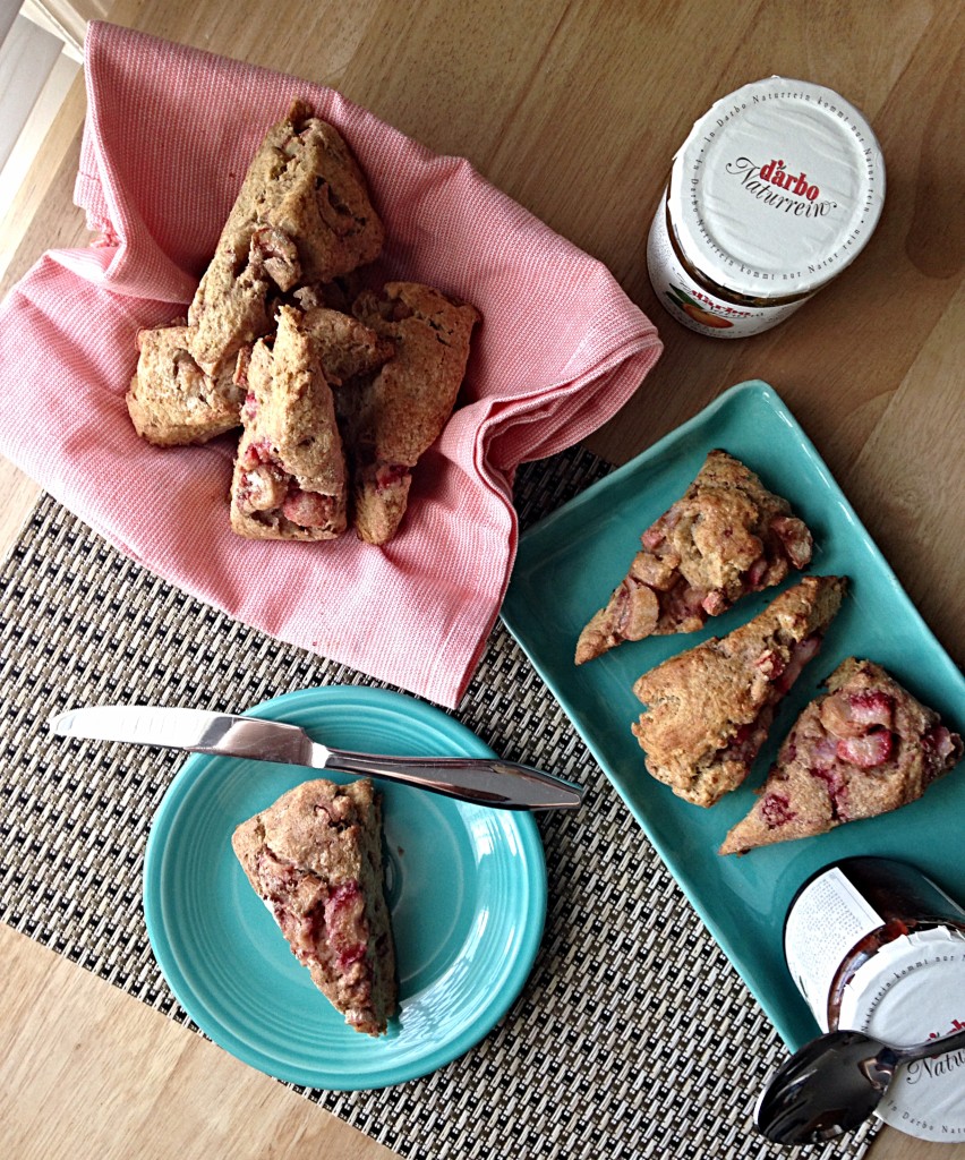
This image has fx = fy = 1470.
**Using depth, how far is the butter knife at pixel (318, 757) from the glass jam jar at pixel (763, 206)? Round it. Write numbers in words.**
eleven inches

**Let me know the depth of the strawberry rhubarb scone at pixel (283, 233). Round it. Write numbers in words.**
twenty-two inches

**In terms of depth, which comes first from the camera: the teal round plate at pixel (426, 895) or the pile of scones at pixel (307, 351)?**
the pile of scones

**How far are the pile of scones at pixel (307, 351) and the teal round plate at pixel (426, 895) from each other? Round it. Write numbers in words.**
ten inches

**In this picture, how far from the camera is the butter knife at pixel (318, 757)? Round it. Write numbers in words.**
twenty-four inches

